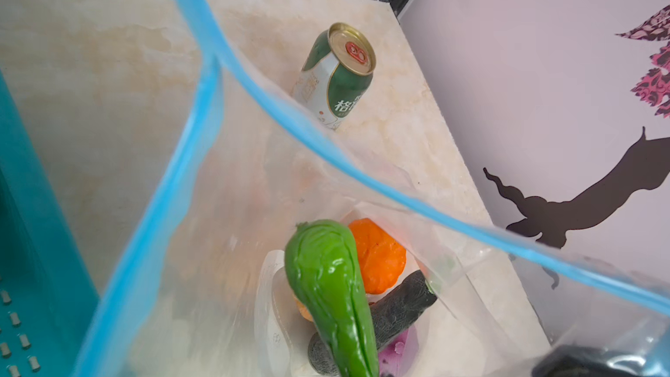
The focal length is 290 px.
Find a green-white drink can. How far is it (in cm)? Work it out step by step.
Pixel: (336, 78)
Opposite edges: (309, 53), (363, 93)
Apparent span = √((363 − 309)² + (93 − 53)²) = 67 px
True span ≈ 6.2 cm
Depth = focal length × true span ÷ apparent span = 290 × 6.2 ÷ 67 = 26.8 cm
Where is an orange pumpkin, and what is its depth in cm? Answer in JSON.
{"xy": [377, 257], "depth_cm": 29.5}
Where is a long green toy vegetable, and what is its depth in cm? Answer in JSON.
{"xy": [334, 297], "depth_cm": 8.3}
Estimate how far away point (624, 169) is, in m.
0.434
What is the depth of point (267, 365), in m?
0.267
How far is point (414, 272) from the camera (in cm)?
20.7
